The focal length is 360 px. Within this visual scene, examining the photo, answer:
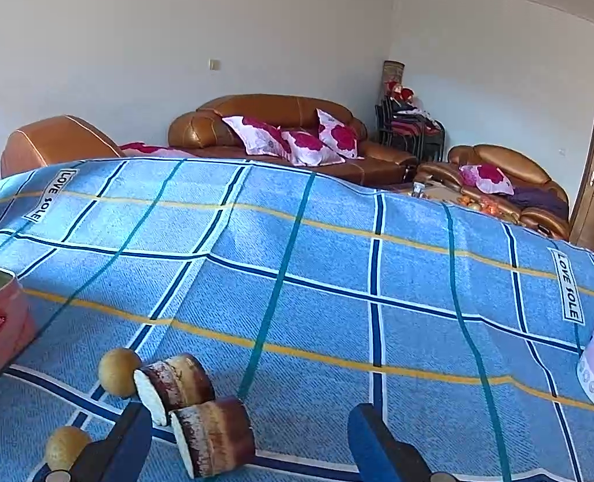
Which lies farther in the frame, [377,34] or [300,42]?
[377,34]

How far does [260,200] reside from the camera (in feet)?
1.175

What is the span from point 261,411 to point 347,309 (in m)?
0.116

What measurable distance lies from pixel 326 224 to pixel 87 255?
23.2 centimetres

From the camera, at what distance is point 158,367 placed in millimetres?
152

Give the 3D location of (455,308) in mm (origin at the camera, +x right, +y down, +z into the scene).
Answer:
(139, 53, 285)

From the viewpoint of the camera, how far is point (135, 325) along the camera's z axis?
220mm

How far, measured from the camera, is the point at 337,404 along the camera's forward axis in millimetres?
182

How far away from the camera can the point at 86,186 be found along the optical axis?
37.9 cm

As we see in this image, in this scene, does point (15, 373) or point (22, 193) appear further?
point (22, 193)

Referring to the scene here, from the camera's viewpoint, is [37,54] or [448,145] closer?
[37,54]

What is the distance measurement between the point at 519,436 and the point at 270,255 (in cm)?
23.6

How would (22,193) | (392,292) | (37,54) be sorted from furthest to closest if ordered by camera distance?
1. (37,54)
2. (22,193)
3. (392,292)

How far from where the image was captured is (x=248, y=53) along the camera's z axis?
2.707m

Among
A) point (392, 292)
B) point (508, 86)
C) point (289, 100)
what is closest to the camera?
point (392, 292)

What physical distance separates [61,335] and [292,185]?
0.879ft

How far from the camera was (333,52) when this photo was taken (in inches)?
133.95

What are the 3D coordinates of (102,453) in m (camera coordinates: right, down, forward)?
(-0.047, 0.051, 0.065)

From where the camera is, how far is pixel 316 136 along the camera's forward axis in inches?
115.57

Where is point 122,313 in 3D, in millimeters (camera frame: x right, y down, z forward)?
(-125, 49, 230)

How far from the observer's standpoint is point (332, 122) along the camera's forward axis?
3055mm

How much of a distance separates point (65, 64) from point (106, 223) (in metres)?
2.154

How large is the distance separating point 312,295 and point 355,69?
13.357 ft
